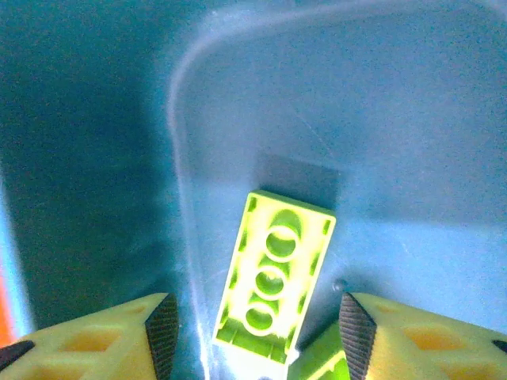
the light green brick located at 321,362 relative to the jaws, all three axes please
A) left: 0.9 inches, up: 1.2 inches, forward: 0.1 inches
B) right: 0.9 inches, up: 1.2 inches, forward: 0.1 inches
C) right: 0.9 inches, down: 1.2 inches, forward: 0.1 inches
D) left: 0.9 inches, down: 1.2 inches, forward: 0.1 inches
C
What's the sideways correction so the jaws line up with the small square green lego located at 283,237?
Right: 0.4 inches.
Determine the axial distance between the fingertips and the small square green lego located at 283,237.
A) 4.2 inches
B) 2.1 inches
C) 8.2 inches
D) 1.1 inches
D
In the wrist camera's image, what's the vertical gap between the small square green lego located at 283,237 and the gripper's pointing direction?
Up: 0.3 inches.
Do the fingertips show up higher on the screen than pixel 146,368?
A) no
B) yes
B
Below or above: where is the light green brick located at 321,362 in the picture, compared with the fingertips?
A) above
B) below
B
